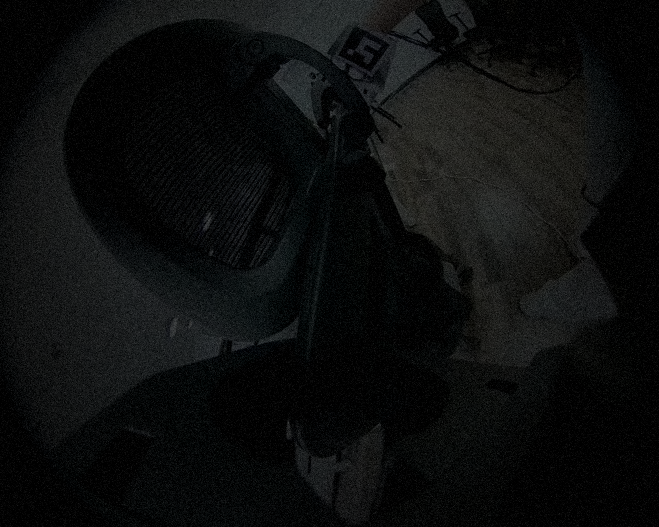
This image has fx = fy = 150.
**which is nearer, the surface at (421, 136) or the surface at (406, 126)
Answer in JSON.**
{"result": "surface at (421, 136)"}

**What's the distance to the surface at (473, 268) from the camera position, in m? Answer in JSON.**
{"result_m": 0.73}

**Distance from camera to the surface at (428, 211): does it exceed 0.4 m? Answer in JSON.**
{"result": true}

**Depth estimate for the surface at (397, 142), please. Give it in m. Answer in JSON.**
{"result_m": 1.58}

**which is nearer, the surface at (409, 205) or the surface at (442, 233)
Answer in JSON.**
{"result": "surface at (442, 233)"}

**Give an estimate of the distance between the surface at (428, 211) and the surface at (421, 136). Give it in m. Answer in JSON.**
{"result_m": 1.05}

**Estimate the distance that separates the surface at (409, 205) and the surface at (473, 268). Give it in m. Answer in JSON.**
{"result_m": 0.76}

